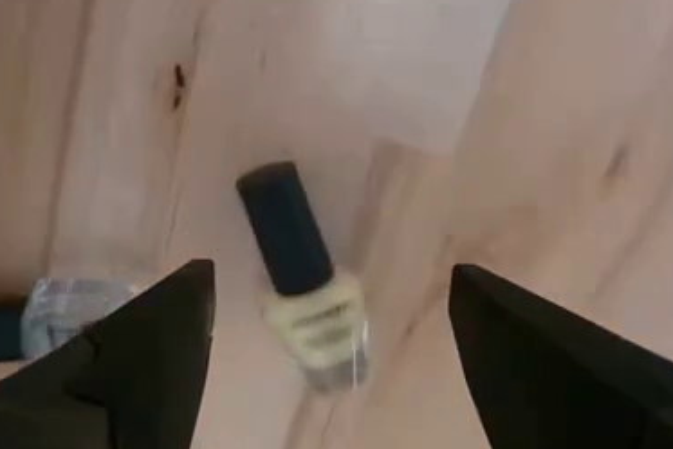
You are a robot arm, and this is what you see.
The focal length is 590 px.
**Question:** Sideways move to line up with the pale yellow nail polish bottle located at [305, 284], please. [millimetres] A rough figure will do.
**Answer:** About 3 mm to the left.

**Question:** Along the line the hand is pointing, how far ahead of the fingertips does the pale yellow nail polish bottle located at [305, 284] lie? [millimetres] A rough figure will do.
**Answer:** Around 35 mm forward.

